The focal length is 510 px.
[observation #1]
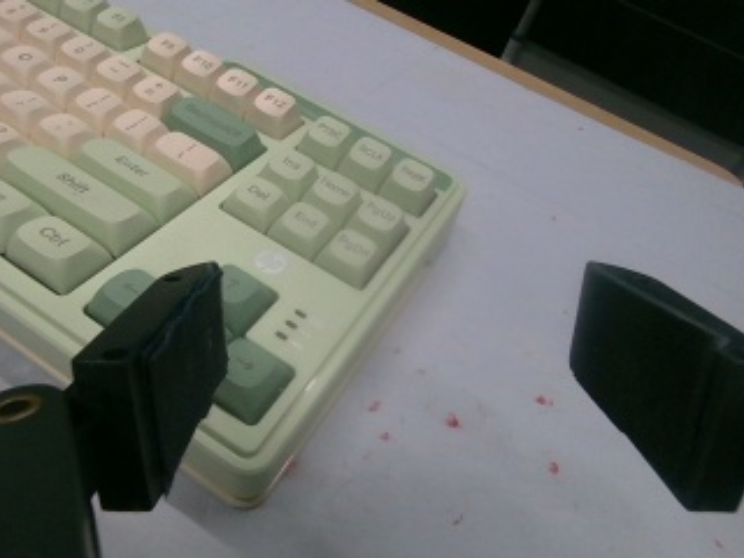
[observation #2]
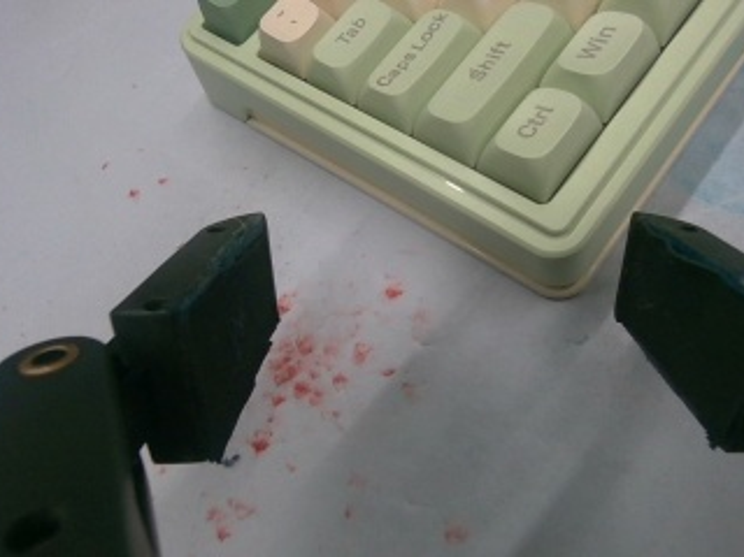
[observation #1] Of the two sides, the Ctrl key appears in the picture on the left.
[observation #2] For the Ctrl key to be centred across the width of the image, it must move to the left.
